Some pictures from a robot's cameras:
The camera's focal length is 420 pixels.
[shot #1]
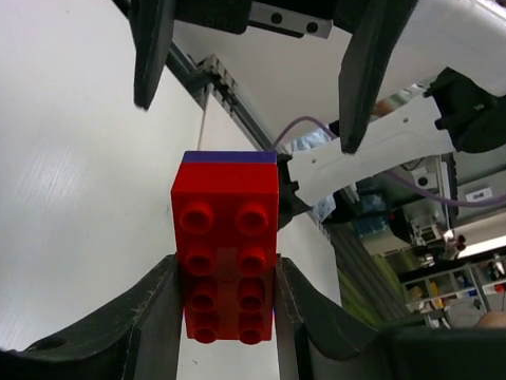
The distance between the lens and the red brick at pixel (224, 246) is 0.130 m.
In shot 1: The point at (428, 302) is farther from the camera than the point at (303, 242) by 3.524 m.
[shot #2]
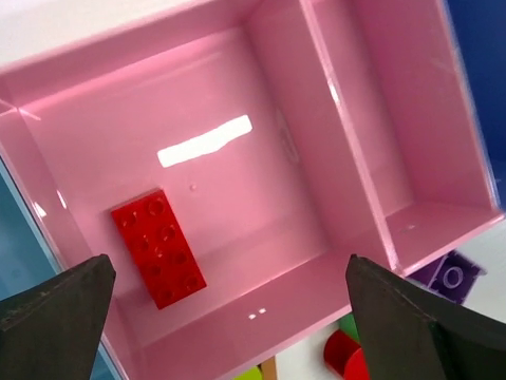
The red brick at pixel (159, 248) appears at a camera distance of 0.233 m.
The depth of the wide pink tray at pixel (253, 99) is 0.262 m.
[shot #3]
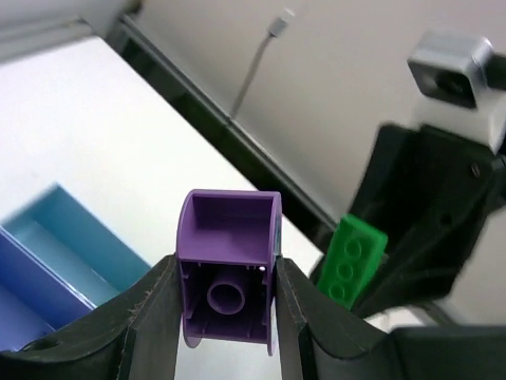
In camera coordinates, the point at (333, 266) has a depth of 0.260 m.
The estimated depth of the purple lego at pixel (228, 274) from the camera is 0.136 m.
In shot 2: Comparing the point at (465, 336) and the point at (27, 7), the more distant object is the point at (27, 7).
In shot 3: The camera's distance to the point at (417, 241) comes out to 0.252 m.
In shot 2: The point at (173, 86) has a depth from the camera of 0.248 m.
